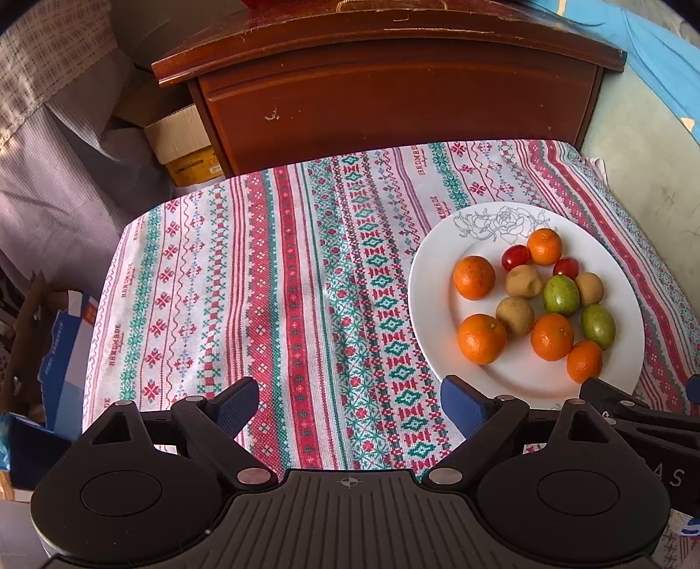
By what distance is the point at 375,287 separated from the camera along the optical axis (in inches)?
9.67

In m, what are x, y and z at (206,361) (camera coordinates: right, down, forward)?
(-0.107, 0.044, 0.223)

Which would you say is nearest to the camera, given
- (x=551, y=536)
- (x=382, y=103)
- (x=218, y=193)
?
(x=551, y=536)

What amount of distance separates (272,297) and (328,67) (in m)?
0.212

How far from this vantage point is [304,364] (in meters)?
0.218

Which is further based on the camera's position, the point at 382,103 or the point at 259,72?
the point at 382,103

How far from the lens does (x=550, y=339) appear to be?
18.4 centimetres

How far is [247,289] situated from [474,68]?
0.298m

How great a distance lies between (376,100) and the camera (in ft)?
0.900

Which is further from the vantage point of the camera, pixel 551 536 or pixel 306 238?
pixel 306 238

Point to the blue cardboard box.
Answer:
(61,350)

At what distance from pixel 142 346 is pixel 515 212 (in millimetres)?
348

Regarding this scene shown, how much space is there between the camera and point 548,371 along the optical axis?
194 mm

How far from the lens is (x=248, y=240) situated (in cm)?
28.6

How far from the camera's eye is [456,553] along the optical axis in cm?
3.9

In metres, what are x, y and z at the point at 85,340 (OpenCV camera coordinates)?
(-0.422, 0.061, 0.389)

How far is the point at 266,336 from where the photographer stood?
23.4 centimetres

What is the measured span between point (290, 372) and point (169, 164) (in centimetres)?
42.2
